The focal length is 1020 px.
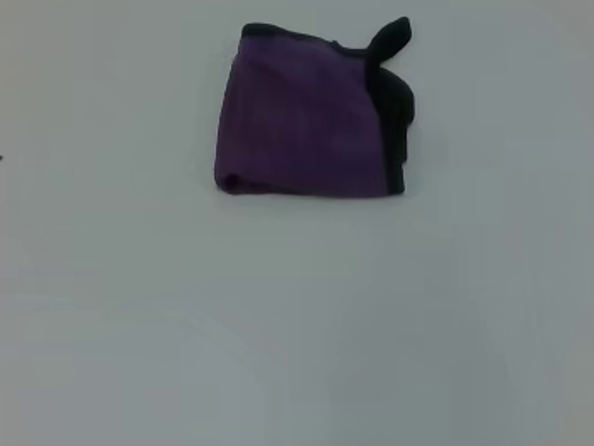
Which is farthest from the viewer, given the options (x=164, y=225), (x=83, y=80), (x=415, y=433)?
(x=83, y=80)

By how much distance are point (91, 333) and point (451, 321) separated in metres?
0.191

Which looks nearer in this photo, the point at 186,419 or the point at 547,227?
the point at 186,419

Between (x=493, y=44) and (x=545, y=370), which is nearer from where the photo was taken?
(x=545, y=370)

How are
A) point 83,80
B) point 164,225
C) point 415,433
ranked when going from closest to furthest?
point 415,433 < point 164,225 < point 83,80

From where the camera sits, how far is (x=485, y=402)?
522mm

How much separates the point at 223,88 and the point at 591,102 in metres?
0.227

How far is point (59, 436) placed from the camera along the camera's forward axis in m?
0.506

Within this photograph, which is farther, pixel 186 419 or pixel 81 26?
pixel 81 26

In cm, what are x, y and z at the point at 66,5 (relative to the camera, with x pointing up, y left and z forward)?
(14.2, 15.0, 67.6)

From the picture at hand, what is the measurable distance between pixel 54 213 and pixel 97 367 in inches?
4.05

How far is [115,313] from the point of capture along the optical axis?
0.546 m

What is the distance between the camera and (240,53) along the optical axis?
623 millimetres

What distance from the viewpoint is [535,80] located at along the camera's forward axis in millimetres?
649

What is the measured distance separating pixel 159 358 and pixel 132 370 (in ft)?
0.050

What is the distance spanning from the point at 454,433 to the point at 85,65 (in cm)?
32.4

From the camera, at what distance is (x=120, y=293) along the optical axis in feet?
1.817

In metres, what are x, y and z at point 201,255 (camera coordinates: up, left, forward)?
(-0.018, 0.053, 0.569)

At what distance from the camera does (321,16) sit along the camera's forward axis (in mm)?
678

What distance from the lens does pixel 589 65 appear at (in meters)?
0.658

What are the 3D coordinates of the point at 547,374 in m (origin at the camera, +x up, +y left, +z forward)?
(-0.078, -0.130, 0.532)

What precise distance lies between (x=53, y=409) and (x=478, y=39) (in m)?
0.355

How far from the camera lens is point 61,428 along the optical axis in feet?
1.667
